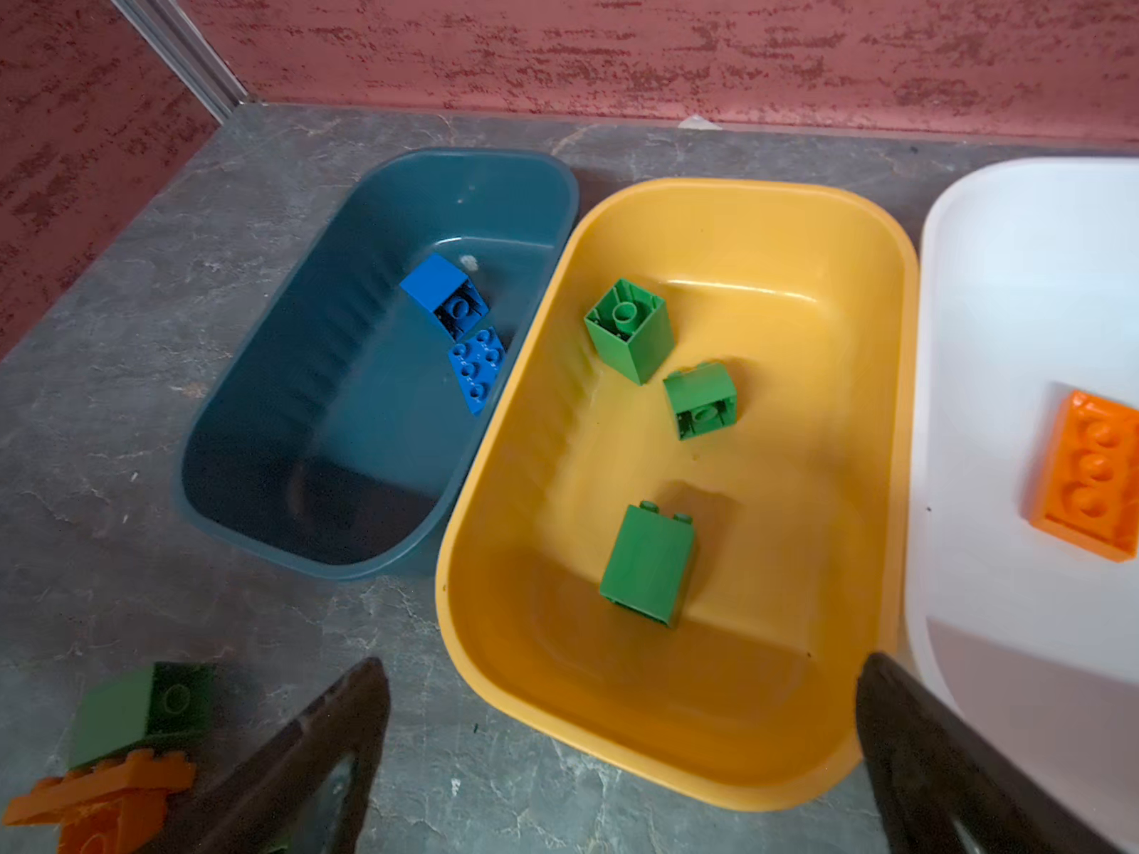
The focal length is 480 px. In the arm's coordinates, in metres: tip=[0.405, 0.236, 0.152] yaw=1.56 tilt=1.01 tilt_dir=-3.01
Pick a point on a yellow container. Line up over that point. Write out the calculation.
Yellow container: pixel (715, 704)
Spot straight below the gripper: (675, 700)
Error right in the image ≈ 0.017 m
Error up in the image ≈ -0.002 m
Image right, in the arm's axes = (cos(yaw), sin(yaw)) = (cos(1.56), sin(1.56)) = (0.011, 1.000)
Image up, in the arm's axes = (-sin(yaw), cos(yaw)) = (-1.000, 0.011)
Move = error right * image right + error up * image up = 0.017 * (0.011, 1.000) + (-0.002) * (-1.000, 0.011) = (0.002, 0.017) m
Goal = tip + move = (0.405, 0.236) + (0.002, 0.017) = (0.407, 0.253) m
Distance to move = sqrt(0.002^2 + 0.017^2) = 0.017 m
Lined up already (within 0.02 m)? 0.017 < 0.02, so yes
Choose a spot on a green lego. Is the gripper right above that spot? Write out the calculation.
Green lego: pixel (630, 322)
Spot straight below the gripper: (675, 700)
Error right in the image ≈ -0.008 m
Error up in the image ≈ 0.160 m
Image right, in the arm's axes = (cos(yaw), sin(yaw)) = (cos(1.56), sin(1.56)) = (0.011, 1.000)
Image up, in the arm's axes = (-sin(yaw), cos(yaw)) = (-1.000, 0.011)
Move = error right * image right + error up * image up = -0.008 * (0.011, 1.000) + 0.160 * (-1.000, 0.011) = (-0.160, -0.006) m
Goal = tip + move = (0.405, 0.236) + (-0.160, -0.006) = (0.245, 0.230) m
Distance to move = sqrt((-0.160)^2 + (-0.006)^2) = 0.160 m
Lined up (within 0.02 m)? 0.160 >= 0.02, so no
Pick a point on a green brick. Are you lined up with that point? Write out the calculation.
Green brick: pixel (150, 709)
Spot straight below the gripper: (675, 700)
Error right in the image ≈ -0.244 m
Error up in the image ≈ -0.003 m
Image right, in the arm's axes = (cos(yaw), sin(yaw)) = (cos(1.56), sin(1.56)) = (0.011, 1.000)
Image up, in the arm's axes = (-sin(yaw), cos(yaw)) = (-1.000, 0.011)
Move = error right * image right + error up * image up = -0.244 * (0.011, 1.000) + (-0.003) * (-1.000, 0.011) = (0.000, -0.244) m
Goal = tip + move = (0.405, 0.236) + (0.000, -0.244) = (0.405, -0.008) m
Distance to move = sqrt(0.000^2 + (-0.244)^2) = 0.244 m
Lined up (within 0.02 m)? 0.244 >= 0.02, so no
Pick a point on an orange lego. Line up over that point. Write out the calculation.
Orange lego: pixel (1100, 460)
Spot straight below the gripper: (675, 700)
Error right in the image ≈ 0.187 m
Error up in the image ≈ 0.081 m
Image right, in the arm's axes = (cos(yaw), sin(yaw)) = (cos(1.56), sin(1.56)) = (0.011, 1.000)
Image up, in the arm's axes = (-sin(yaw), cos(yaw)) = (-1.000, 0.011)
Move = error right * image right + error up * image up = 0.187 * (0.011, 1.000) + 0.081 * (-1.000, 0.011) = (-0.079, 0.188) m
Goal = tip + move = (0.405, 0.236) + (-0.079, 0.188) = (0.326, 0.424) m
Distance to move = sqrt((-0.079)^2 + 0.188^2) = 0.204 m
Lined up already (within 0.02 m)? 0.204 >= 0.02, so no
